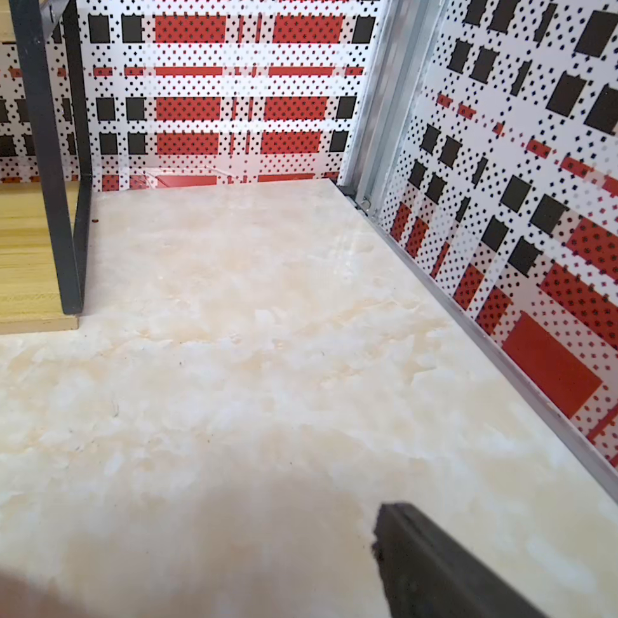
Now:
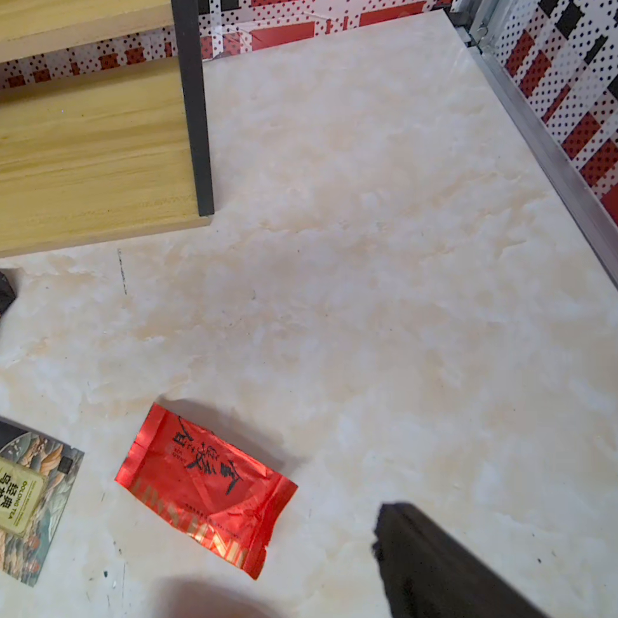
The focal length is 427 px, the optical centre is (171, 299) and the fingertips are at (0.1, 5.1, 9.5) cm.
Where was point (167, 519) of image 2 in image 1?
out of view
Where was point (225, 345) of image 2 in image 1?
[62, 478]
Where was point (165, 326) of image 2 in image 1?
out of view
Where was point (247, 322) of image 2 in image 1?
[100, 447]
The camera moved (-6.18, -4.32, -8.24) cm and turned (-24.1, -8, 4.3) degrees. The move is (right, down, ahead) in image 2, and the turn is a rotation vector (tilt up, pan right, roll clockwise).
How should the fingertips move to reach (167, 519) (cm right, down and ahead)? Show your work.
In image 1: out of view, so can't triangulate
Depth by eye ≈ 26.5 cm
Right of the camera ≈ -0.3 cm
Down from the camera ≈ 12.7 cm
Offset = (right, down, depth) − fingertips = (-0.3, 12.7, 26.5) − (0.1, 5.1, 9.5) = (-0.4, 7.6, 17.0) cm
Would closing now pinch that exact spot? no
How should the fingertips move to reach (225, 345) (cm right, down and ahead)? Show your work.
In image 1: (62, 478)
Lens distortion: small
With the camera's turn undone = (62, 478) rotated by (24.1, 8, -4.3) degrees = (136, 292)
Shift in x = 136 − 225 = -89 px
Pixels from centre = 136 − 171 = -35 px
Depth = (focal length × move right − pixels from centre × move ahead) / shift = (427 × (-6.18) − (-35) × (-8.24)) / (-89) = (-2638.86 − 288.4) / (-89) = -2927.26 / (-89) = 32.9 cm
Right of the camera ≈ 4.1 cm
Down from the camera ≈ 3.3 cm
Offset = (right, down, depth) − fingertips = (4.1, 3.3, 32.9) − (0.1, 5.1, 9.5) = (4.0, -1.8, 23.4) cm
Would closing now pinch that exact spot? no
